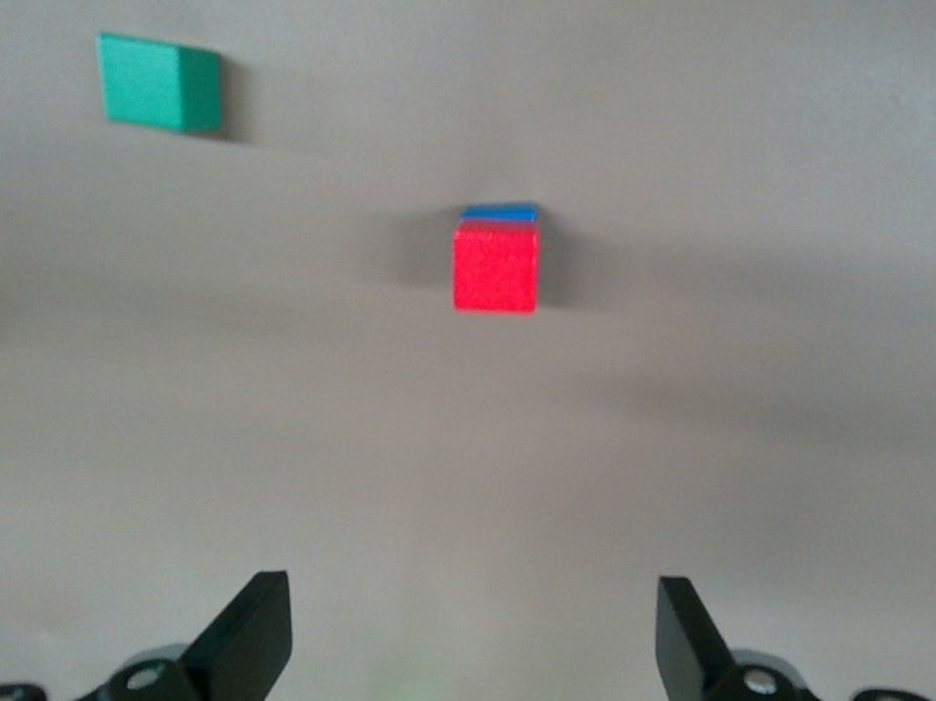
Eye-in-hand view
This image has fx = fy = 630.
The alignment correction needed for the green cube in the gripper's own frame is 20.7 cm left and 20.4 cm up.
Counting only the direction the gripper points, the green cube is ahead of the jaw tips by 24.0 cm.
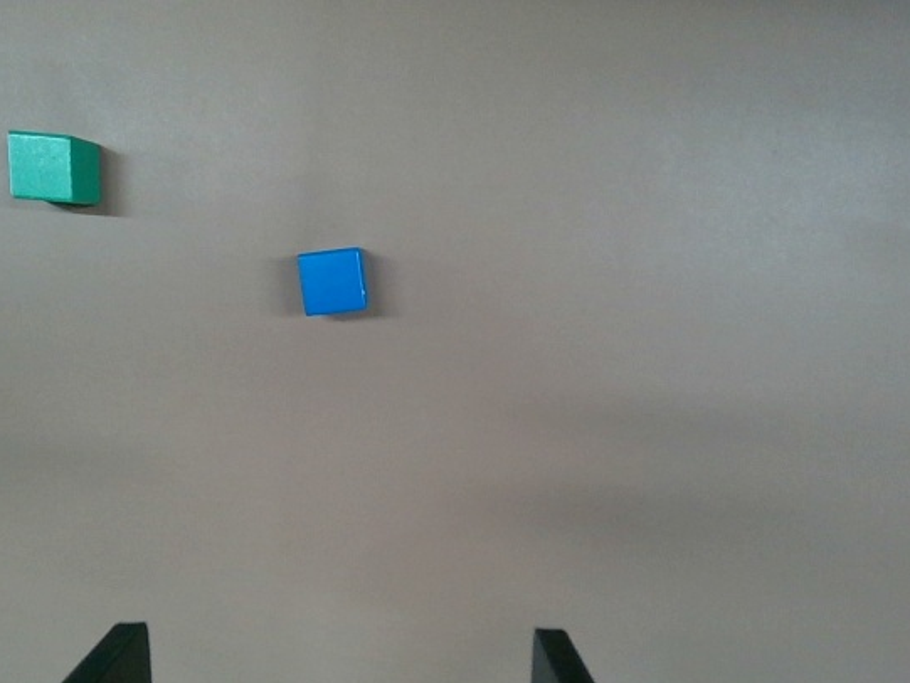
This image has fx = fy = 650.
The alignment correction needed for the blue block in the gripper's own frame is 3.2 cm left and 11.7 cm up.
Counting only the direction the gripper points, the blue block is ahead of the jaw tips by 37.4 cm.
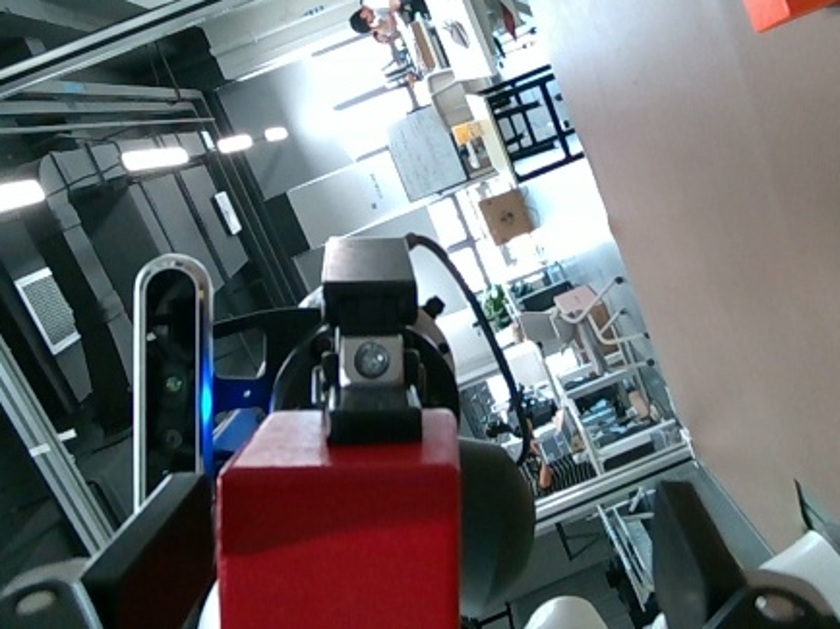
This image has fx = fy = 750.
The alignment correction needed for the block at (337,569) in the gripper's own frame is 2.3 cm left and 1.8 cm down.
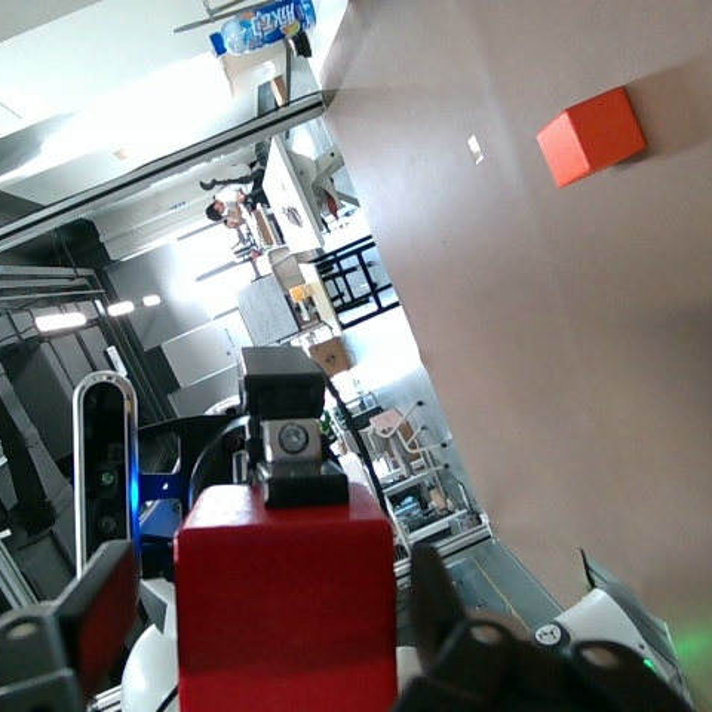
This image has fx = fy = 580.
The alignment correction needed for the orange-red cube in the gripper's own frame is 22.0 cm right and 19.5 cm up.
